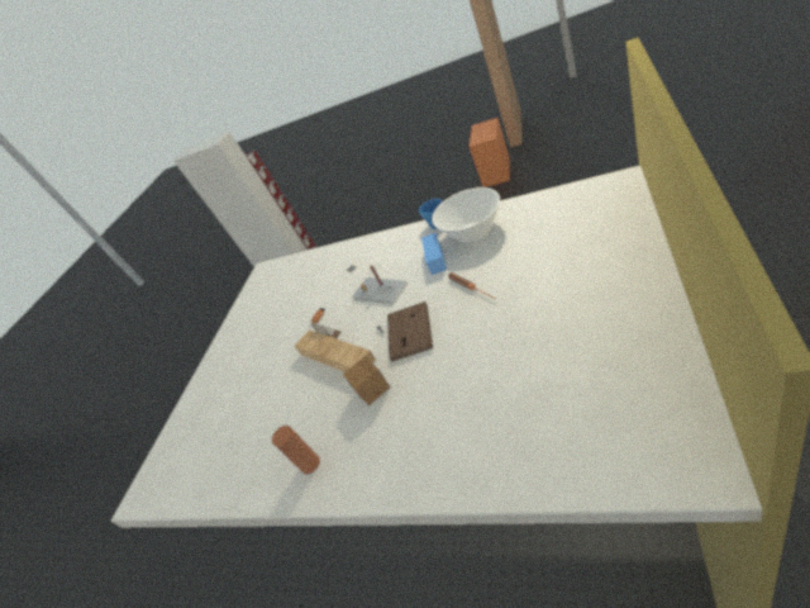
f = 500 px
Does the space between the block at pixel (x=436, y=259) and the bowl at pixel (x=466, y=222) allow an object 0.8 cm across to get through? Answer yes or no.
Yes.

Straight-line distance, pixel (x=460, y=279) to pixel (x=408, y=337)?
16.2 cm.

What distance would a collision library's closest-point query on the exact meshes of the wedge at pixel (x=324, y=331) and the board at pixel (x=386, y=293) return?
9.0 cm.

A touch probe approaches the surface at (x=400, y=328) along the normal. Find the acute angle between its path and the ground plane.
90°.

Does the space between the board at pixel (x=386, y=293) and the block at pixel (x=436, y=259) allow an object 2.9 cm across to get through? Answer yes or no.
Yes.

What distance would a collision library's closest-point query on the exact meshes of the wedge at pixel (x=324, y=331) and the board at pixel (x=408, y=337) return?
10.8 cm.

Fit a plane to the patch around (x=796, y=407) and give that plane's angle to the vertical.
0°.

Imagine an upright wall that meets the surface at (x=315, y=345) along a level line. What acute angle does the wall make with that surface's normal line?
1°.

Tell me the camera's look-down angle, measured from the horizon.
37°.

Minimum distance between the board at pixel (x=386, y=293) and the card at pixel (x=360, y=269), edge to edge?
0.9 cm.

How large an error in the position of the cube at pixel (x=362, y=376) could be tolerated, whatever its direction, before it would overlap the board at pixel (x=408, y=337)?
3.4 cm.

